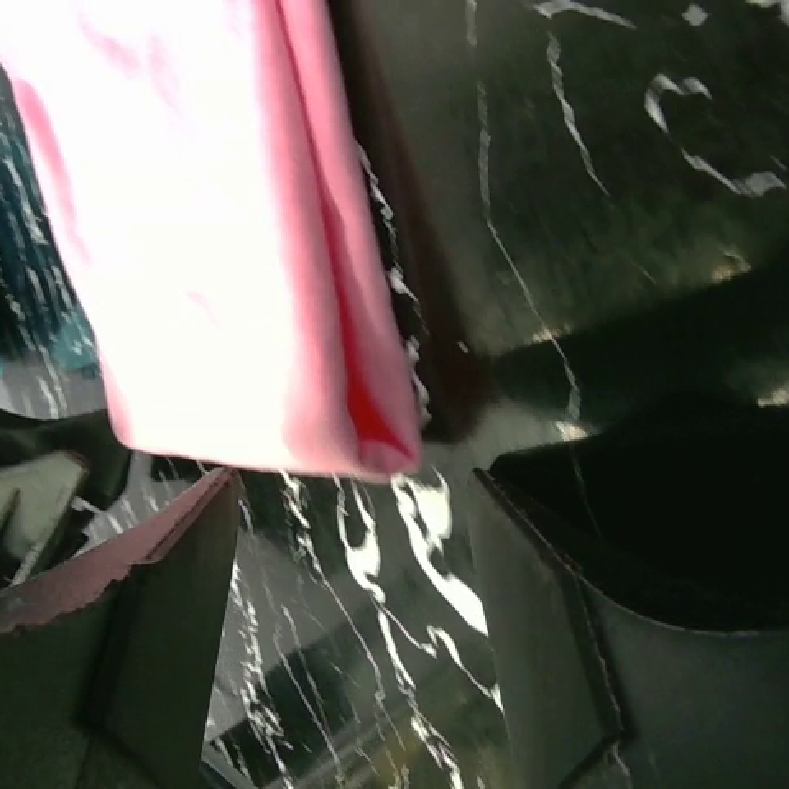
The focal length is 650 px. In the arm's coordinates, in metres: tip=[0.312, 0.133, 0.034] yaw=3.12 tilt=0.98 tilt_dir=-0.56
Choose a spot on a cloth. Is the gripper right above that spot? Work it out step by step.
Cloth: at (198, 168)
Where the gripper would land: (381, 473)
Offset right in the picture ≈ -0.068 m
Offset up in the picture ≈ 0.066 m
Picture right, in the arm's axes = (cos(yaw), sin(yaw)) = (cos(3.12), sin(3.12)) = (-1.000, 0.022)
Picture up, in the arm's axes = (-sin(yaw), cos(yaw)) = (-0.022, -1.000)
Move = offset right * picture right + offset up * picture up = -0.068 * (-1.000, 0.022) + 0.066 * (-0.022, -1.000) = (0.067, -0.067) m
New position = tip + move = (0.312, 0.133) + (0.067, -0.067) = (0.379, 0.066) m
Length of the move = sqrt(0.067^2 + (-0.067)^2) = 0.095 m
Lined up (within 0.02 m)? 0.095 >= 0.02, so no
